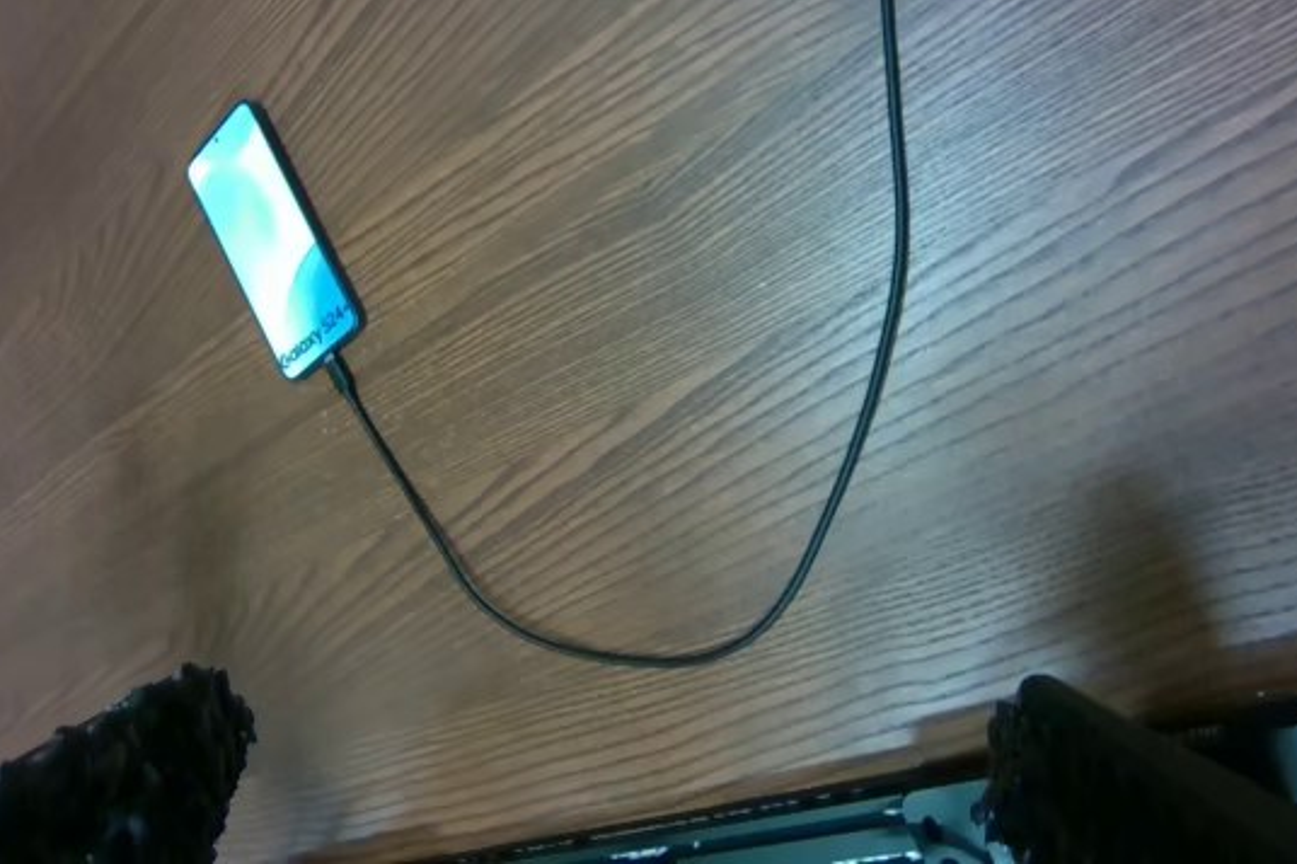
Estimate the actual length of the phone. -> 15.7 centimetres
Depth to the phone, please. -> 47.1 centimetres
